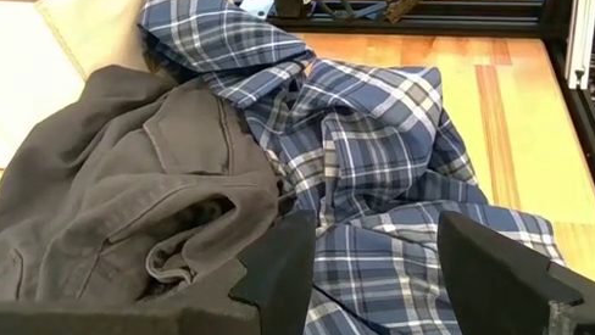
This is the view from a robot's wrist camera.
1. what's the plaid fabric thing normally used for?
probably wearing, as clothing
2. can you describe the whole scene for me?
a crumpled blue and white plaid cloth and a dark grey garment are lying next to each other on a light wooden surface. two black gripper fingers reach in from the bottom, and there's a dark metal frame along the back.
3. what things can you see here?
plaid cloth, dark grey garment, wooden surface, black gripper fingers
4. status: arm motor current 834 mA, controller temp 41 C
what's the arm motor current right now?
834 mA
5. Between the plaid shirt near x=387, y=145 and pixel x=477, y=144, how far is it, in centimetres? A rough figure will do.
21 cm
